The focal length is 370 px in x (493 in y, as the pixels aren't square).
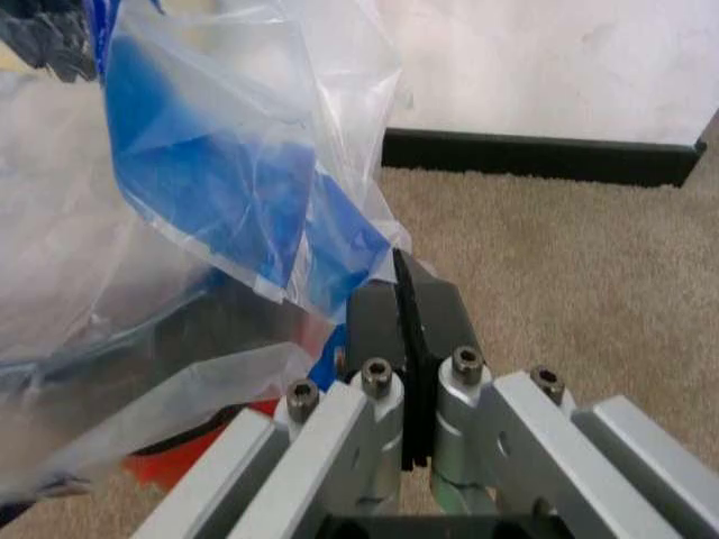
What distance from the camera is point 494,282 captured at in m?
0.451

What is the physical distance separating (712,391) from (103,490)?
61.1cm

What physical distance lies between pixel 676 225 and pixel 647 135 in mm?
98

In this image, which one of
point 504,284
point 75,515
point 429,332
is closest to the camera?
point 429,332

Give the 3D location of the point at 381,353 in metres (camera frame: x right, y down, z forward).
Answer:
(0.007, 0.016, 0.097)

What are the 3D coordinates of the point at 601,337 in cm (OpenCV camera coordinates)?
(27.8, 5.5, 40.7)

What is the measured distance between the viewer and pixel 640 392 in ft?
1.221

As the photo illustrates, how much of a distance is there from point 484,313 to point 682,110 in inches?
12.72

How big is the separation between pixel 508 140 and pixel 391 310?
18.11 inches

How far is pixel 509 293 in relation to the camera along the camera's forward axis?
0.441m

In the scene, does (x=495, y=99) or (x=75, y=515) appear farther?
(x=495, y=99)

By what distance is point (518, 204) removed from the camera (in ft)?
1.665

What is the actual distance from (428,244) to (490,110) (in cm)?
15.6

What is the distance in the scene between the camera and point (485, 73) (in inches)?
17.82

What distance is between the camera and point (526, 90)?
0.459 meters

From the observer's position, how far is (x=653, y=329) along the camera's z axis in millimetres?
408

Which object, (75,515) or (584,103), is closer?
(75,515)

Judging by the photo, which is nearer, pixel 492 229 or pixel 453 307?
pixel 453 307

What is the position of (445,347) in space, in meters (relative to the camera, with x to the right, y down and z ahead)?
(0.024, 0.015, 0.096)

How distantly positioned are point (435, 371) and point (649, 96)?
0.527 metres

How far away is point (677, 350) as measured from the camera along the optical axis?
1.290 ft

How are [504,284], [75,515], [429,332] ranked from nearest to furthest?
1. [429,332]
2. [75,515]
3. [504,284]

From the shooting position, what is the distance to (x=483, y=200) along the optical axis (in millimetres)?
514
